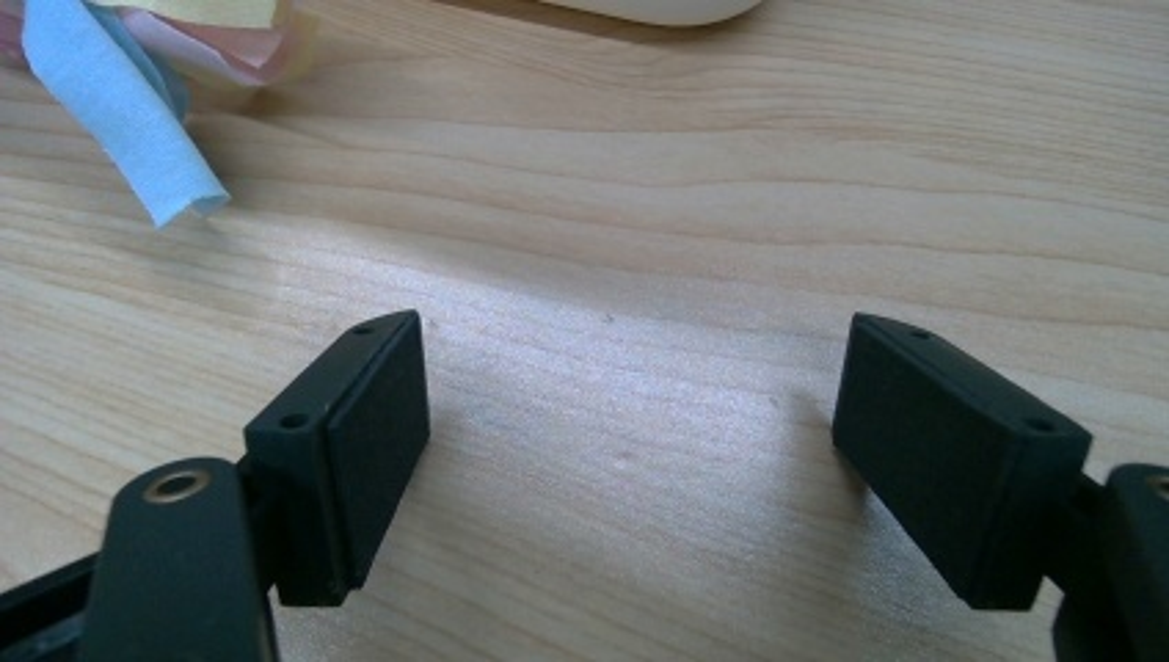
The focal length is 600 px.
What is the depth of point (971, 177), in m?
0.131
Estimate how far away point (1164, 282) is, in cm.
11.8
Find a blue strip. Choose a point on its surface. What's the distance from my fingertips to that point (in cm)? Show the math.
Where the fingertips would meet: pixel (630, 365), depth ≈ 11.2 cm
Blue strip: pixel (125, 117), depth ≈ 10.3 cm
Ahead = object depth − fingertip depth = 10.3 − 11.2 = -0.9 cm
Right of the fingertips ≈ -8.8 cm
Down from the fingertips ≈ -4.4 cm
Total distance = √(ahead² + right² + down²) = √((-0.9)² + (-8.8)² + (-4.4)²) = 9.9 cm
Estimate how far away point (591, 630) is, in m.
0.088
